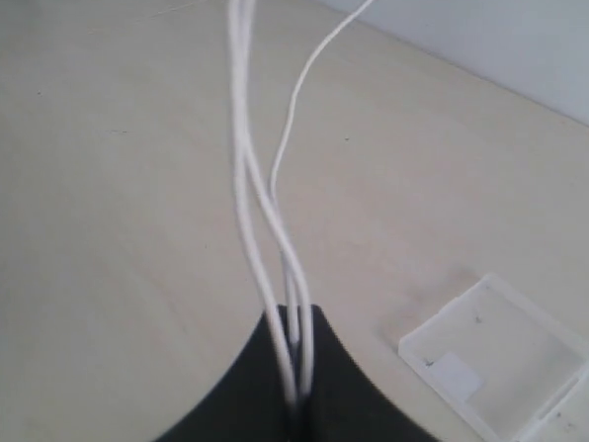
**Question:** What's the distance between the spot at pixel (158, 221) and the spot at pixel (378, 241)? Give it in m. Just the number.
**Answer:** 0.209

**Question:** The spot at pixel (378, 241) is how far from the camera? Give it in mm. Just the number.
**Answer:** 446

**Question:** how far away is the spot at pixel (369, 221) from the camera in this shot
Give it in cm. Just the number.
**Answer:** 46.4

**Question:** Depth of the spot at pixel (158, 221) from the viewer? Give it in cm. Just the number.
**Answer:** 46.9

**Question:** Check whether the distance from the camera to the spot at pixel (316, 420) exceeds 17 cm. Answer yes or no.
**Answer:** no

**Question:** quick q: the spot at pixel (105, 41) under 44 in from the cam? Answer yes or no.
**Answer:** yes

